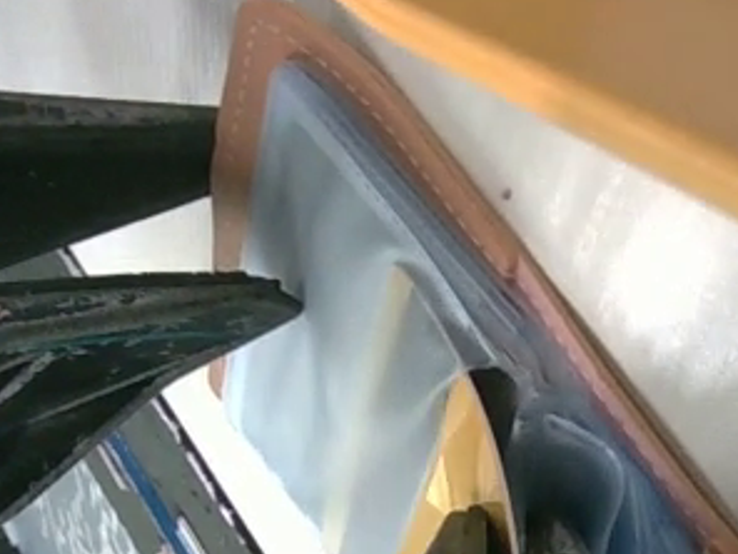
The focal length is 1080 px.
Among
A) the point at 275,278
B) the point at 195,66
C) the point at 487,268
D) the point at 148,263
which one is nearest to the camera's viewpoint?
the point at 487,268

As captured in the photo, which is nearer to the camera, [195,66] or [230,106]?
[230,106]

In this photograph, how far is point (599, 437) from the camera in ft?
0.410

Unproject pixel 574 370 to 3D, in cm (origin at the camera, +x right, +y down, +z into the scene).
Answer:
(2.5, 1.1, 12.8)

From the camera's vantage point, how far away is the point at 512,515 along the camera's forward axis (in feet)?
0.426

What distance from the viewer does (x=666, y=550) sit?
0.118m

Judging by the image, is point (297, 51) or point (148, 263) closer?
point (297, 51)

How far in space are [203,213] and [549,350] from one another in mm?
120

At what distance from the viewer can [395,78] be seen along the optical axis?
150 millimetres

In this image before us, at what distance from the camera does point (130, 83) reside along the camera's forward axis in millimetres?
247

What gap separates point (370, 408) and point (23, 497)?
68mm

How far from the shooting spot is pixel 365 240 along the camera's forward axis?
15.6 cm

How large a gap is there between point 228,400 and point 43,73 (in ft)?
0.411

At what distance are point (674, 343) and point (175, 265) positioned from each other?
0.171 m

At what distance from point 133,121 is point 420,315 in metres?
0.060

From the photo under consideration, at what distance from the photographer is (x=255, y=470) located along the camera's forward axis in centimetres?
26.7

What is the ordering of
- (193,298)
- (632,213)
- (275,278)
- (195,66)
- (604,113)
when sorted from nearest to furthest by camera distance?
(604,113), (632,213), (193,298), (275,278), (195,66)

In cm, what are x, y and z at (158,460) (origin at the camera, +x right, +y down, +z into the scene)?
(-6.6, 5.9, 35.1)

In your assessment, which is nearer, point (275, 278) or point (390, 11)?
point (390, 11)

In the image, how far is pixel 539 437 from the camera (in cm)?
13.1

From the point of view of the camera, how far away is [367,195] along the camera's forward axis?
153mm

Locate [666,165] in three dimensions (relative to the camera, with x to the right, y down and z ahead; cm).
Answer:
(1.3, -0.5, 4.5)

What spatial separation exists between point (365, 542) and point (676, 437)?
3.33 inches
